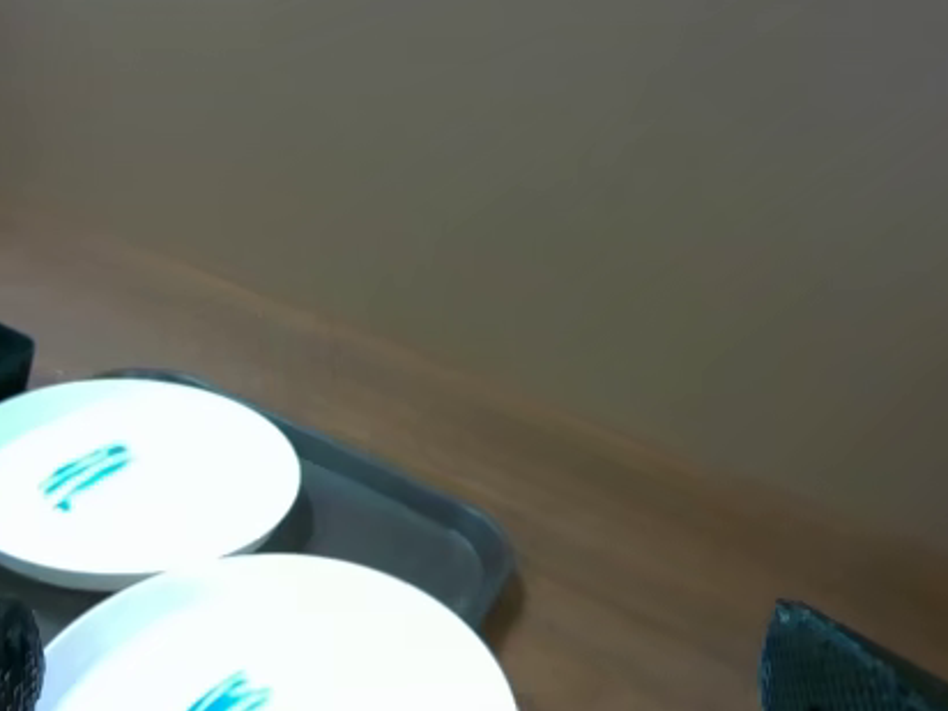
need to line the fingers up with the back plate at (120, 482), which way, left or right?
Left
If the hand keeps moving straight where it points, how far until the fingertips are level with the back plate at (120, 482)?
27.8 centimetres
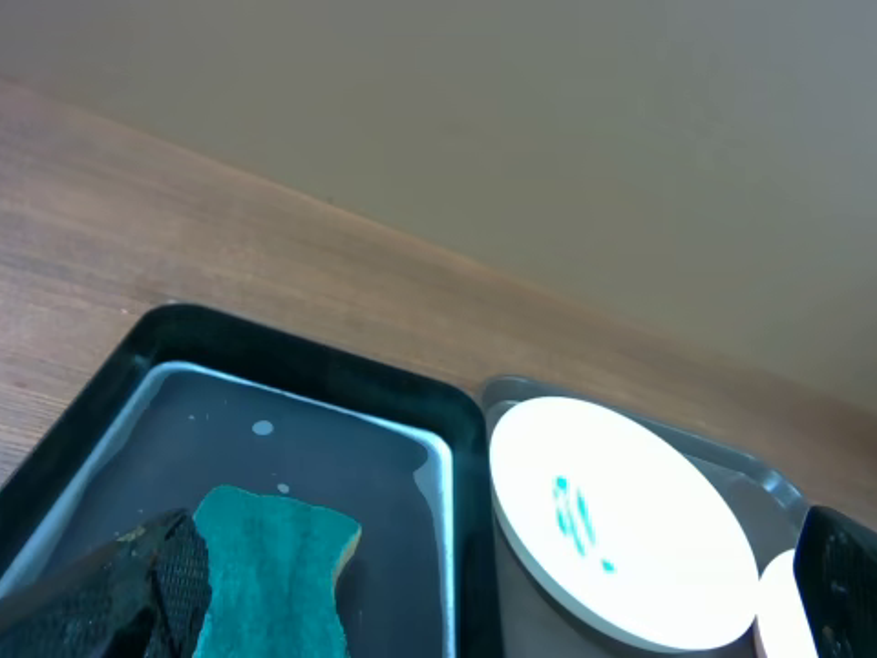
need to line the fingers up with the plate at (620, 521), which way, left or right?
Right
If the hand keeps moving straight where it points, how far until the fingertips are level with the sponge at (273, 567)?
9.1 centimetres
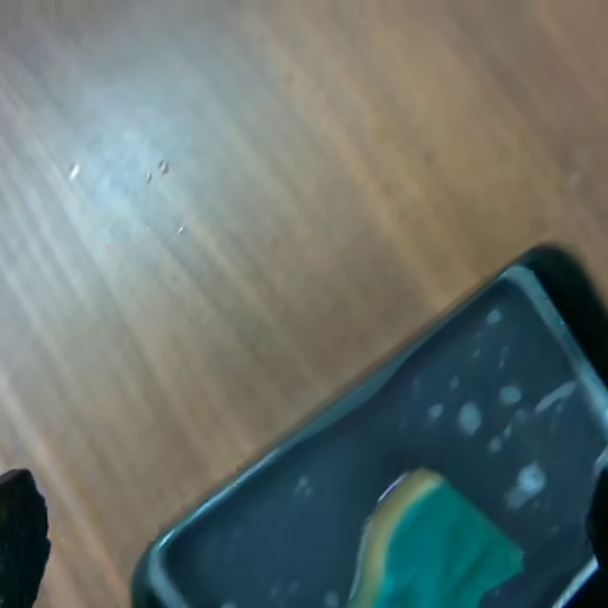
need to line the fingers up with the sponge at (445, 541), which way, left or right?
Right
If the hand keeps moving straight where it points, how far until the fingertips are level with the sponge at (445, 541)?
11.5 centimetres
